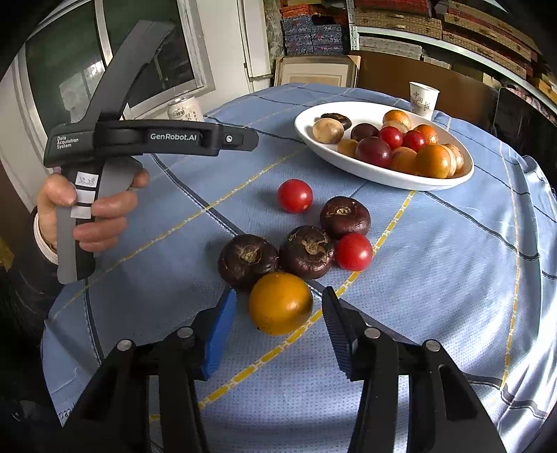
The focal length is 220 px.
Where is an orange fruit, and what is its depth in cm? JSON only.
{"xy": [281, 301], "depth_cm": 11.0}
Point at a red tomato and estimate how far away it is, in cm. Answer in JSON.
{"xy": [295, 195], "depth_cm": 18.2}
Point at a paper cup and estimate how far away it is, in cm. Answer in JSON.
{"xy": [422, 95], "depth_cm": 30.7}
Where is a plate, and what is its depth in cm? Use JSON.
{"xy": [360, 112], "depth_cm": 31.9}
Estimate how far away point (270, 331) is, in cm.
11.4
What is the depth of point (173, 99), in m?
1.054
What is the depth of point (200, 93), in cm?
112.6
